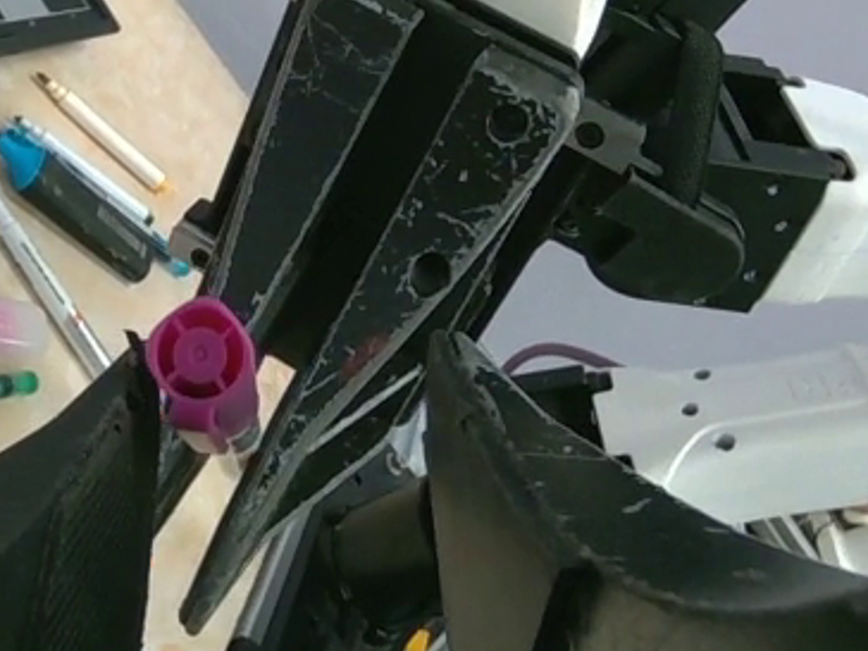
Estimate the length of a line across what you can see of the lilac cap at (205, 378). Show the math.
True size ≈ 1.2 cm
Endpoints: (165, 392), (255, 363)
Size in the image = √((255 − 165)² + (392 − 363)²) = 95 px
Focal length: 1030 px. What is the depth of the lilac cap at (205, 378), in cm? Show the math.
Distance from the camera = focal length × true size ÷ size in the image = 1030 × 1.2 ÷ 95 = 13.0 cm
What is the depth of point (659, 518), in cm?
8.3
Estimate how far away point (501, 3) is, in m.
0.215
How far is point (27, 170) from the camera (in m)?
0.445
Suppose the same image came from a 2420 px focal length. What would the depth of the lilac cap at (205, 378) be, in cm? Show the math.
Distance from the camera = focal length × true size ÷ size in the image = 2420 × 1.2 ÷ 95 = 30.6 cm
